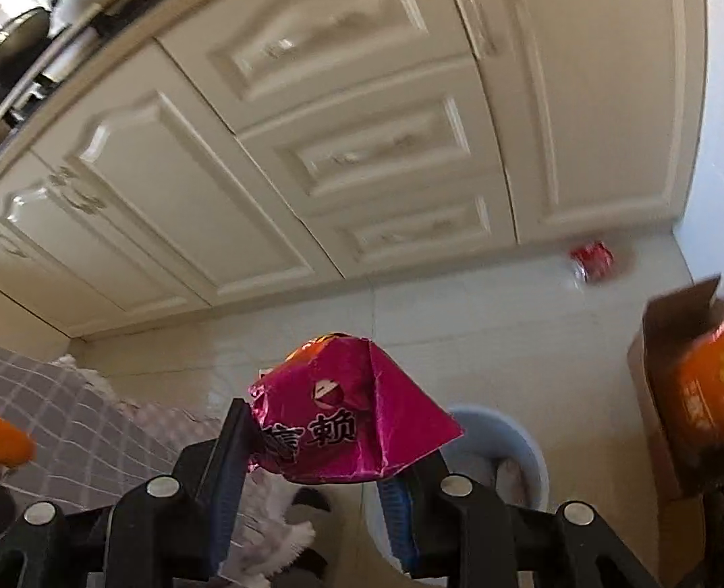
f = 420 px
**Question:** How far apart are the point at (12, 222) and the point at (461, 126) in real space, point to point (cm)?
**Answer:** ~110.3 cm

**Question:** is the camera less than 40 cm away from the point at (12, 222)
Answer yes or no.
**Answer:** no

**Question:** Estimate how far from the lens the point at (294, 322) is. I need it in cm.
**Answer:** ~109.7 cm

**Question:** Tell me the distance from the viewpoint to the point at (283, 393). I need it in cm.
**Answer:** ~10.5 cm

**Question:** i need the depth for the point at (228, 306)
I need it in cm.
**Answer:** ~115.9 cm

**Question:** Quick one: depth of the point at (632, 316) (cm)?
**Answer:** ~75.9 cm

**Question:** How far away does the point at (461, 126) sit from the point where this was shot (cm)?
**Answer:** ~62.0 cm

